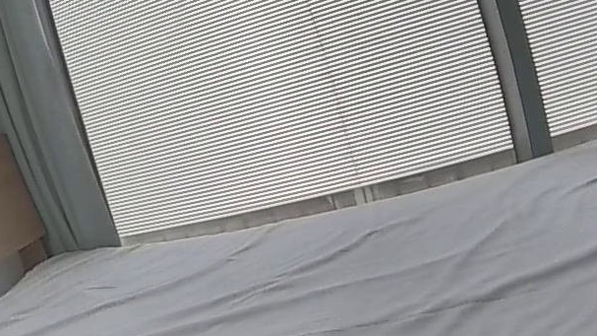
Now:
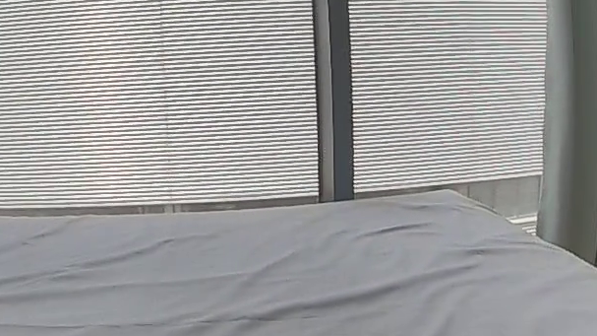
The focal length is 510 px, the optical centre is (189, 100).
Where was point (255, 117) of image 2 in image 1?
[431, 80]
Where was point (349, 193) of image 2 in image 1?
[547, 141]
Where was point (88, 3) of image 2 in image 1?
[238, 10]
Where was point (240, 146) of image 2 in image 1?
[423, 117]
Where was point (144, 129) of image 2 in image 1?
[322, 121]
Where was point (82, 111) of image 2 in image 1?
[257, 117]
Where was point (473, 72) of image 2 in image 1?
out of view
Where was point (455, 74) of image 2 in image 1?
out of view
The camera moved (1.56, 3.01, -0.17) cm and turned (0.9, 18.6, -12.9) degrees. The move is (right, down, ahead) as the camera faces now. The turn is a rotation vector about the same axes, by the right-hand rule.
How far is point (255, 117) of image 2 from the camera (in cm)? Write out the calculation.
Match in image 1: (431, 80)
Lens distortion: too large to triangulate
Estimated depth: about 160.8 cm
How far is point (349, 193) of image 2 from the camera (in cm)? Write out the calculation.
Match in image 1: (547, 141)
Lens distortion: too large to triangulate
Estimated depth: about 147.9 cm
